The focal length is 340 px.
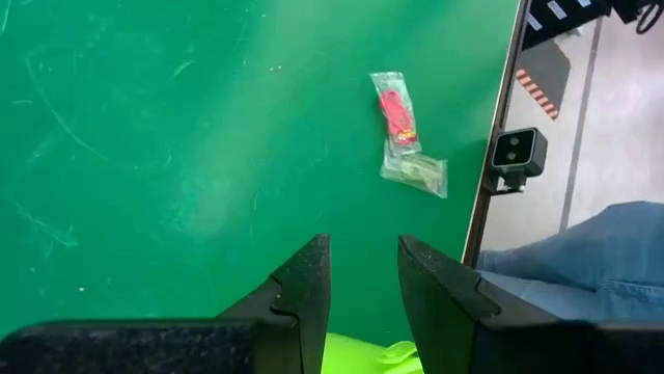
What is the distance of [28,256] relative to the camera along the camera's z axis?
182 millimetres

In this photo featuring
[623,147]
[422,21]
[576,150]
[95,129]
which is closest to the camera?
[95,129]

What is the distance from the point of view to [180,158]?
0.733 feet

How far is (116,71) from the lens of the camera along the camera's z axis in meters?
0.21

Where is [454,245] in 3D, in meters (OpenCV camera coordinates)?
(0.123, 0.057, 0.344)

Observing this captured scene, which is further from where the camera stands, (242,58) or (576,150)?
(576,150)

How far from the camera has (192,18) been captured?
9.21 inches

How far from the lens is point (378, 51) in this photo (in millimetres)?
314

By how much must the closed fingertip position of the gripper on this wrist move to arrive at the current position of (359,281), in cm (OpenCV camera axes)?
(1.1, 5.8, 17.5)

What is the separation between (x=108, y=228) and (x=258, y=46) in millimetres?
164

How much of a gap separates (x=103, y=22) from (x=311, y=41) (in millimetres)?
146

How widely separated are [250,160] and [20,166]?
0.422 feet

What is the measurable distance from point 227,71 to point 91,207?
0.413 feet

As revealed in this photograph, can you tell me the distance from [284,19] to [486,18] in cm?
26.9

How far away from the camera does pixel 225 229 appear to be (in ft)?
0.77

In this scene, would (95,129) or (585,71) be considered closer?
(95,129)

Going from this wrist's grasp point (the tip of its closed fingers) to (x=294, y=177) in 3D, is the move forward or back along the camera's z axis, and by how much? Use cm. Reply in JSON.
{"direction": "forward", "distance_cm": 15.3}

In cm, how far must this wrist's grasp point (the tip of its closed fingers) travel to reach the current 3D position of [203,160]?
16.2

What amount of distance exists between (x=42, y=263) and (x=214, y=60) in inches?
6.41

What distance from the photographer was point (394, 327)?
0.979 feet

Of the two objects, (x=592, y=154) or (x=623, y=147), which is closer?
(x=592, y=154)

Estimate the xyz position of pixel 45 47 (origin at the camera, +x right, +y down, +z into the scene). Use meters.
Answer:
(-0.168, -0.083, 0.193)

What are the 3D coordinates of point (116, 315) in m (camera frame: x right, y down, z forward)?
(-0.130, 0.075, 0.199)

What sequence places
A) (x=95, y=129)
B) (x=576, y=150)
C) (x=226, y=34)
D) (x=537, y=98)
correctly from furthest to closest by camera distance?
(x=576, y=150), (x=537, y=98), (x=226, y=34), (x=95, y=129)

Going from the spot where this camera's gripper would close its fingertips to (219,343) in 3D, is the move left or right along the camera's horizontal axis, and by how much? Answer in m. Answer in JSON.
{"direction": "left", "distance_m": 0.022}

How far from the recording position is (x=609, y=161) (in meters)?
2.35

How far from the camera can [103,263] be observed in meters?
0.20
